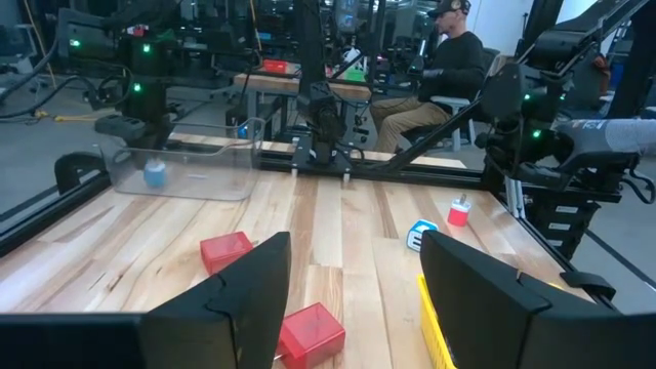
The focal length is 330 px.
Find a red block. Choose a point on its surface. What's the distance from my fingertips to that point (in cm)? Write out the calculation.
Where the fingertips would meet: pixel (360, 246), depth ≈ 11.0 cm
Red block: pixel (223, 249), depth ≈ 40.3 cm
Ahead = object depth − fingertip depth = 40.3 − 11.0 = 29.3 cm
Right of the fingertips ≈ -13.9 cm
Down from the fingertips ≈ 5.6 cm
Distance = √(ahead² + right² + down²) = √(29.3² + (-13.9)² + 5.6²) = 32.9 cm
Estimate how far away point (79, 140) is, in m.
3.294
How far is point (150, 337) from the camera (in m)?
0.036
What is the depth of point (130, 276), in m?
0.384
